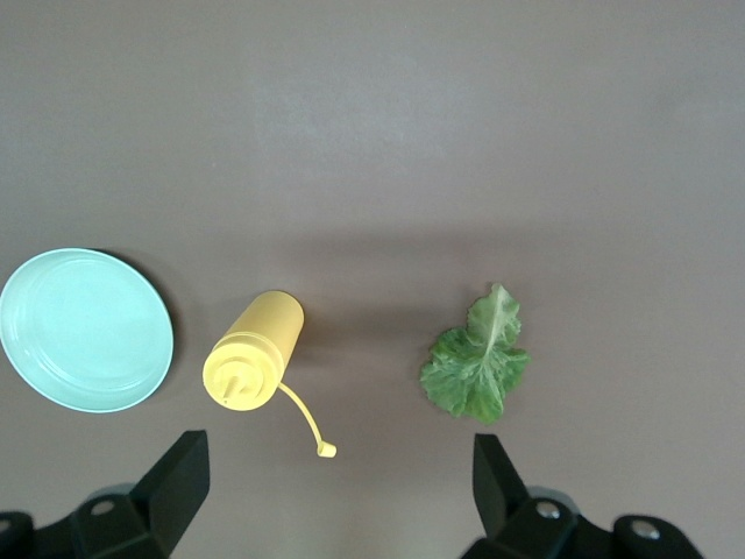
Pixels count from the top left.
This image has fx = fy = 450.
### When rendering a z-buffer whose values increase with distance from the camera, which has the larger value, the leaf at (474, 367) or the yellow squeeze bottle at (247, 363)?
the leaf

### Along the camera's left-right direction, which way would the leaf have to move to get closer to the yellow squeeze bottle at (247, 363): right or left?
left

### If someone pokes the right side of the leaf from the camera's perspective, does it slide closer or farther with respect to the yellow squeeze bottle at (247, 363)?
closer

